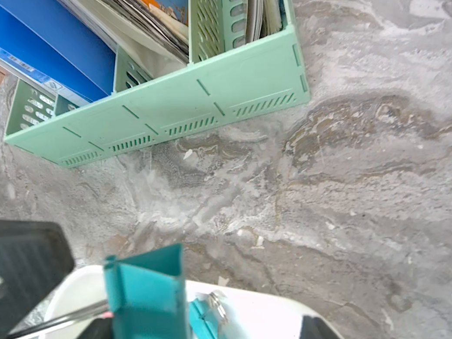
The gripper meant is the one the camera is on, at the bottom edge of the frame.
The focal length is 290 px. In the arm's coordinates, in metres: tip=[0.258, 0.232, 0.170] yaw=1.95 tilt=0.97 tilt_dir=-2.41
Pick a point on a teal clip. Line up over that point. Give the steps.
Teal clip: at (204, 320)
Where the gripper would land: (211, 332)
Error right in the picture ≈ -0.069 m
Error up in the picture ≈ -0.002 m
Picture right, in the arm's axes = (cos(yaw), sin(yaw)) = (cos(1.95), sin(1.95)) = (-0.370, 0.929)
Picture up, in the arm's axes = (-sin(yaw), cos(yaw)) = (-0.929, -0.370)
Move = error right × picture right + error up × picture up = -0.069 × (-0.370, 0.929) + (-0.002) × (-0.929, -0.370) = (0.027, -0.063) m
New position = tip + move = (0.258, 0.232) + (0.027, -0.063) = (0.285, 0.169) m
Length of the move = √(0.027² + (-0.063)²) = 0.069 m
Lined up before the move (within 0.02 m)? 0.069 ≥ 0.02, so no
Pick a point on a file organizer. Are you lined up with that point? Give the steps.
File organizer: at (236, 84)
Where the gripper would land: (211, 332)
Error right in the picture ≈ -0.025 m (as if seen from straight overhead; perspective puts the point's pixel right of the landing spot)
Error up in the picture ≈ 0.172 m
Picture right, in the arm's axes = (cos(yaw), sin(yaw)) = (cos(1.95), sin(1.95)) = (-0.370, 0.929)
Picture up, in the arm's axes = (-sin(yaw), cos(yaw)) = (-0.929, -0.370)
Move = error right × picture right + error up × picture up = -0.025 × (-0.370, 0.929) + 0.172 × (-0.929, -0.370) = (-0.151, -0.087) m
New position = tip + move = (0.258, 0.232) + (-0.151, -0.087) = (0.107, 0.145) m
Length of the move = √((-0.151)² + (-0.087)²) = 0.174 m
Lined up (within 0.02 m)? 0.174 ≥ 0.02, so no
